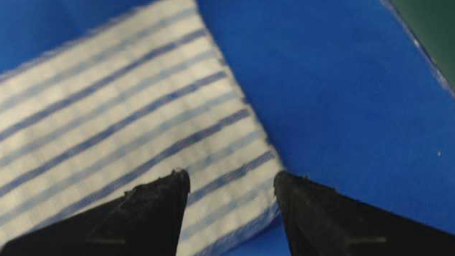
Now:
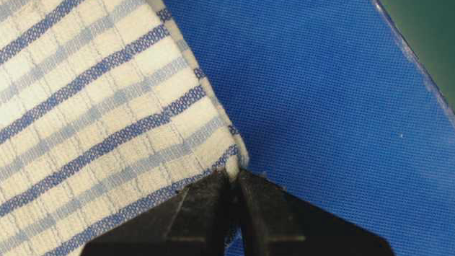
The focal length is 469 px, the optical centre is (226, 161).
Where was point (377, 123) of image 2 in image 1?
[416, 143]
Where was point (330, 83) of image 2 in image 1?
[374, 107]
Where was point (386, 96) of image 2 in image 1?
[424, 120]
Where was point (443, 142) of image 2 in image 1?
out of view
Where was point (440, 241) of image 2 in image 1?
out of view
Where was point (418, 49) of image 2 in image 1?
[452, 79]
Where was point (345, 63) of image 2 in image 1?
[387, 90]
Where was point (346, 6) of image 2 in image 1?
[388, 42]
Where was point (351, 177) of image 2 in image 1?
[394, 190]
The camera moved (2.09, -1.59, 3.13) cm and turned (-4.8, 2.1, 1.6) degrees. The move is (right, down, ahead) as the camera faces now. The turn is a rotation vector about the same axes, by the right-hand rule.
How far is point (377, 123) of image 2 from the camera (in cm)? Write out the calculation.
Same point in image 1: (416, 143)
Lens distortion: small
Without the rotation = (416, 143) rotated by (4.8, -2.1, -1.6) degrees = (396, 99)
Shift in y = 99 - 123 = -24 px
Pixels from centre = 99 - 161 = -62 px
Depth = (focal length · move down - pixels from centre · move ahead) / shift = (469 · (-1.59) - (-62) · 3.13) / (-24) = (-745.71 - (-194.06)) / (-24) = -551.65 / (-24) = 23.0 cm
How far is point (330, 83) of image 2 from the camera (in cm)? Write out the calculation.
Same point in image 1: (374, 107)
Lens distortion: small
Without the rotation = (374, 107) rotated by (4.8, -2.1, -1.6) degrees = (355, 64)
Shift in x = 355 - 330 = 25 px
Pixels from centre = 355 - 226 = 129 px
Depth = (focal length · move right - pixels from centre · move ahead) / shift = (469 · 2.09 - 129 · 3.13) / 25 = (980.21 - 403.77) / 25 = 576.44 / 25 = 23.1 cm
